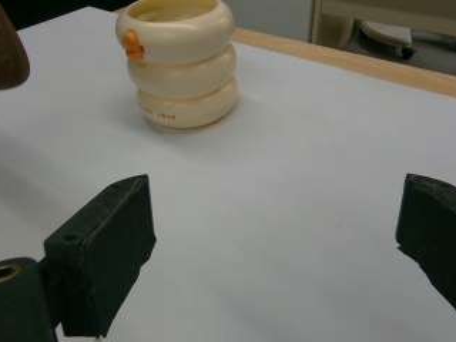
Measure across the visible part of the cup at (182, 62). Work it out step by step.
Real span: about 9.5 cm
Endpoints: (127, 66), (235, 60)
Apparent span = sqrt((235 - 127)^2 + (66 - 60)^2) = 108 px
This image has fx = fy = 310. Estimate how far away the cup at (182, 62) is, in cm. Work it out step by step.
Distance = focal length * real span / apparent span = 310 * 9.5 / 108 = 27.3 cm
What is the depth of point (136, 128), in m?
0.306
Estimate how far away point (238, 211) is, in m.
0.230
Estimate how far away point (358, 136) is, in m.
0.288
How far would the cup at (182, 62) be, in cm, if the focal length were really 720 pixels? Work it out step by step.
Distance = focal length * real span / apparent span = 720 * 9.5 / 108 = 63.3 cm
